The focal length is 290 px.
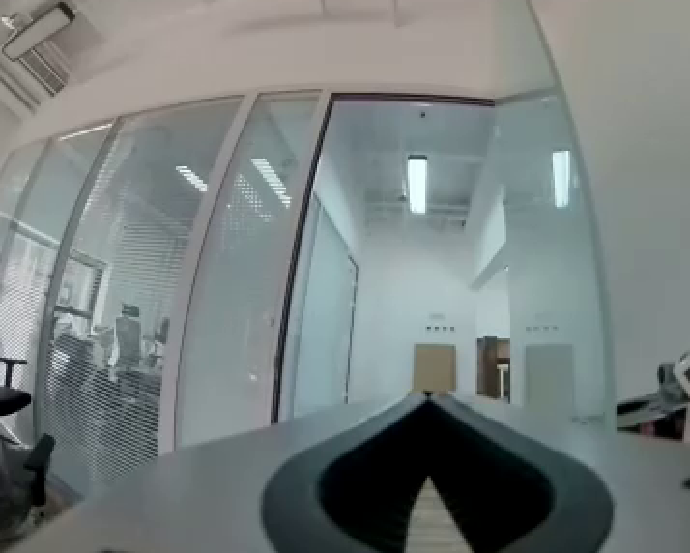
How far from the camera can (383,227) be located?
16.569 feet

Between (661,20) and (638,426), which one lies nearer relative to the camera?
(638,426)

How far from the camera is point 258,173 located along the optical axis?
1381 millimetres

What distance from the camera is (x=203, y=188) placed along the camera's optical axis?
4.685 feet

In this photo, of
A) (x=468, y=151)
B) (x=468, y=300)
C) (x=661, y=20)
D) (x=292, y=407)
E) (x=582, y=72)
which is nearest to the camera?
(x=661, y=20)

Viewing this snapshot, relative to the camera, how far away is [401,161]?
3.696 m

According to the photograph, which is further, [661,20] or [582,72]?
[582,72]

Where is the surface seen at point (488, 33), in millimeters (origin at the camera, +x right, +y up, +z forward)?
(807, 1552, 1328)

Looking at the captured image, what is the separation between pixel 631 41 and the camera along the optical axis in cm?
50.2

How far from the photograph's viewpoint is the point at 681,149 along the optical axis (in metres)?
0.395

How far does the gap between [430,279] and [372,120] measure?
2733 millimetres

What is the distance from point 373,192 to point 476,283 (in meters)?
2.177

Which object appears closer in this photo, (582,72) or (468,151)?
(582,72)

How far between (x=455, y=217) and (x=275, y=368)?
438.0 cm

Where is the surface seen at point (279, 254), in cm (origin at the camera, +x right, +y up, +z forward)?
(-27.3, 9.0, 124.4)

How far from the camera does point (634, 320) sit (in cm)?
64.0

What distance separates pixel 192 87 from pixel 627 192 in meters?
2.414

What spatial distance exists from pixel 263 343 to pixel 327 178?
7.373 feet

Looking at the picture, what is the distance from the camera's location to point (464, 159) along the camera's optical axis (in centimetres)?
335.0

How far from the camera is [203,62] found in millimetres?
1753

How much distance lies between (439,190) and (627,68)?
3.662 metres

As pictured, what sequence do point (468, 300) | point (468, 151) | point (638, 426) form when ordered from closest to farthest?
point (638, 426) < point (468, 151) < point (468, 300)

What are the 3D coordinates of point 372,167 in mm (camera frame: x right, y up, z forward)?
(335, 1536, 3954)
